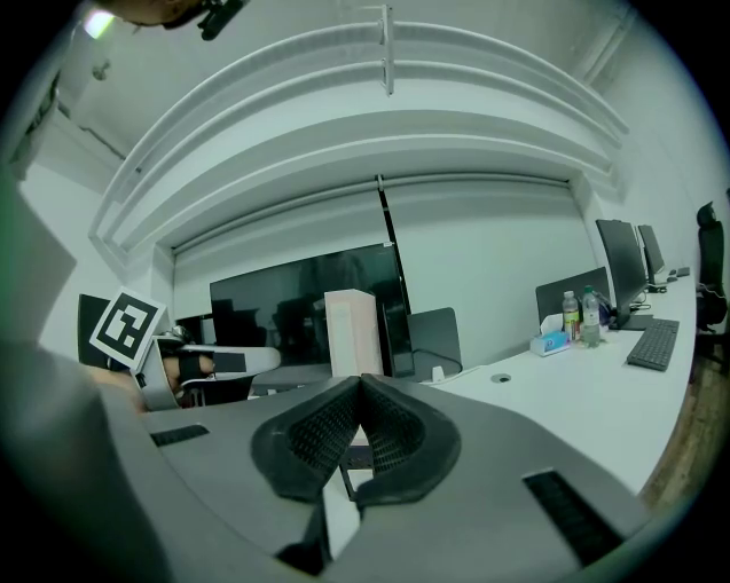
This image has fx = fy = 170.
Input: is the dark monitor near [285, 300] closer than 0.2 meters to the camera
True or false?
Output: False.
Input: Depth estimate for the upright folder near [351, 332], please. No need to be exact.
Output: Somewhere near 20 centimeters.
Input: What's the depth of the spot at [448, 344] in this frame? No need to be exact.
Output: Looks like 54 centimeters.
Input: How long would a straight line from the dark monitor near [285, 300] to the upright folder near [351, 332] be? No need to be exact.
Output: Straight line: 32 centimeters.
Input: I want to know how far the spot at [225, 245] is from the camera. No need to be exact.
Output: Looks like 97 centimeters.
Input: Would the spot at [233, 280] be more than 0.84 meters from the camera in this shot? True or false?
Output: False.
